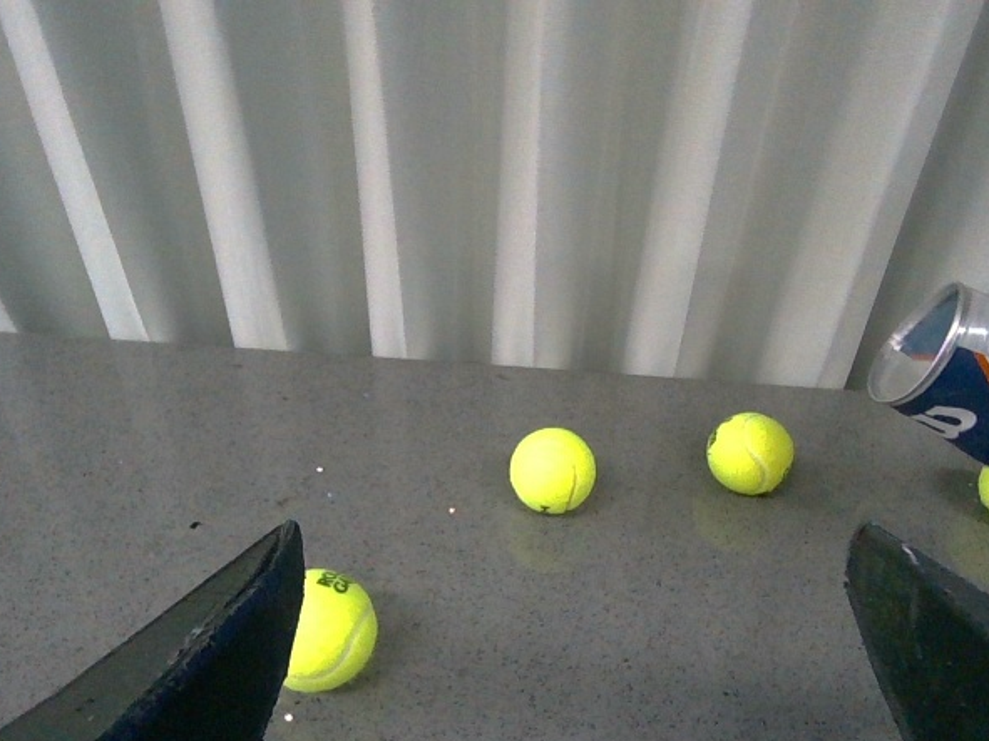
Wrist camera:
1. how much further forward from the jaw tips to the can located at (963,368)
Estimated 0.219 meters.
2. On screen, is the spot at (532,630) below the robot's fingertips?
Yes.
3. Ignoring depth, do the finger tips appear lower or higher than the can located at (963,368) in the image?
In the image, the finger tips appear lower than the can located at (963,368).
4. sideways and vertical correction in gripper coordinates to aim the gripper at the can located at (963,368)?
Go 0.218 meters right and 0.078 meters down.
